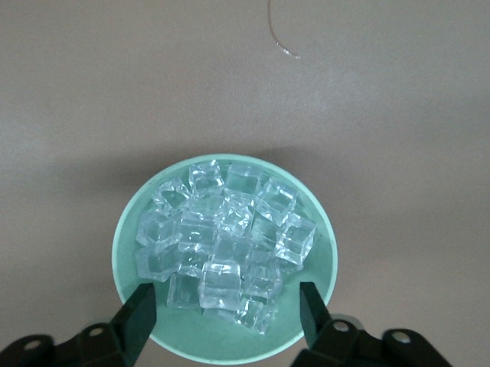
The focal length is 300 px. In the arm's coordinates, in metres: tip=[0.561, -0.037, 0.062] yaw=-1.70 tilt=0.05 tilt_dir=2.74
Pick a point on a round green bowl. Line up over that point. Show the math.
Round green bowl: at (122, 237)
Where the gripper would land: (230, 263)
Offset right in the picture: about -0.065 m
Offset up in the picture: about 0.026 m
Picture right, in the arm's axes = (cos(yaw), sin(yaw)) = (cos(-1.70), sin(-1.70)) = (-0.129, -0.992)
Picture up, in the arm's axes = (-sin(yaw), cos(yaw)) = (0.992, -0.129)
Move = offset right * picture right + offset up * picture up = -0.065 * (-0.129, -0.992) + 0.026 * (0.992, -0.129) = (0.034, 0.061) m
Goal = tip + move = (0.561, -0.037) + (0.034, 0.061) = (0.595, 0.024) m
Length of the move = sqrt(0.034^2 + 0.061^2) = 0.070 m
Lined up to begin with (within 0.02 m)? 0.070 >= 0.02, so no
